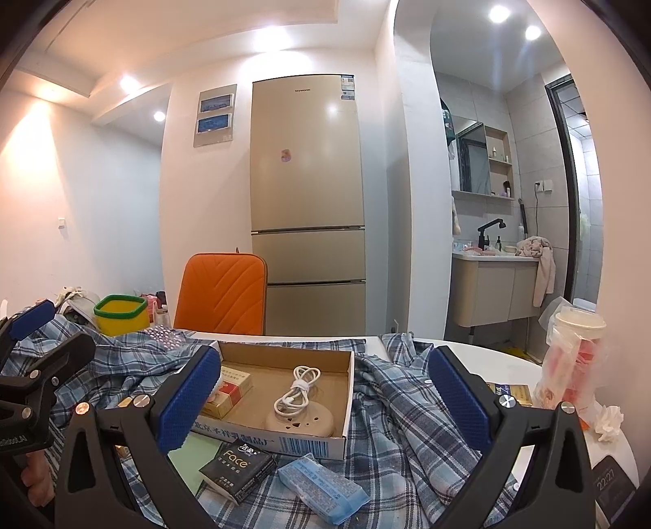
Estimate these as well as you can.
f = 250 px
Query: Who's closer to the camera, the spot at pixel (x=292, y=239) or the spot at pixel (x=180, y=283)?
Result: The spot at pixel (x=292, y=239)
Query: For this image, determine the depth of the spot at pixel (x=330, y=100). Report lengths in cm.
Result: 100.2 cm
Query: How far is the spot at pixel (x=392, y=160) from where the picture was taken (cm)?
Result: 140.9 cm
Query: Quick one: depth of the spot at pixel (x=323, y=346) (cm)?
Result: 49.1 cm
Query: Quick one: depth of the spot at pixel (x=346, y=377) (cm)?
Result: 36.6 cm
